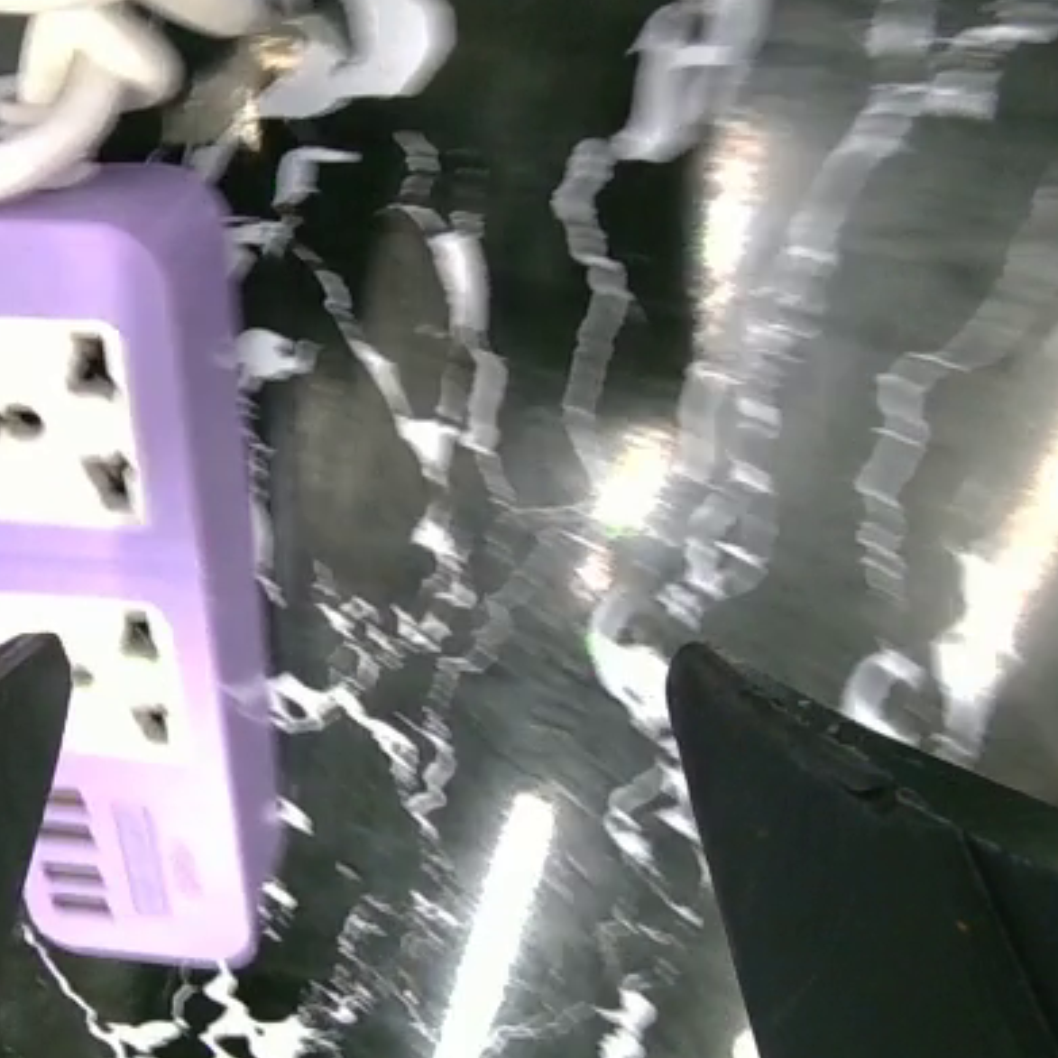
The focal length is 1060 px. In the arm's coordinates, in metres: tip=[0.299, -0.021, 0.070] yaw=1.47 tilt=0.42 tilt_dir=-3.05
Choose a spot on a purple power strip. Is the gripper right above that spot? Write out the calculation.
Purple power strip: at (44, 334)
Going straight down, the gripper lands at: (400, 497)
Gap right in the picture ~ -0.049 m
Gap up in the picture ~ 0.042 m
Picture right, in the arm's axes = (cos(yaw), sin(yaw)) = (cos(1.47), sin(1.47)) = (0.101, 0.995)
Picture up, in the arm's axes = (-sin(yaw), cos(yaw)) = (-0.995, 0.101)
Move = gap right * picture right + gap up * picture up = -0.049 * (0.101, 0.995) + 0.042 * (-0.995, 0.101) = (-0.047, -0.045) m
New position = tip + move = (0.299, -0.021) + (-0.047, -0.045) = (0.252, -0.066) m
Length of the move = sqrt((-0.047)**2 + (-0.045)**2) = 0.065 m
Lined up (within 0.02 m)? 0.065 >= 0.02, so no
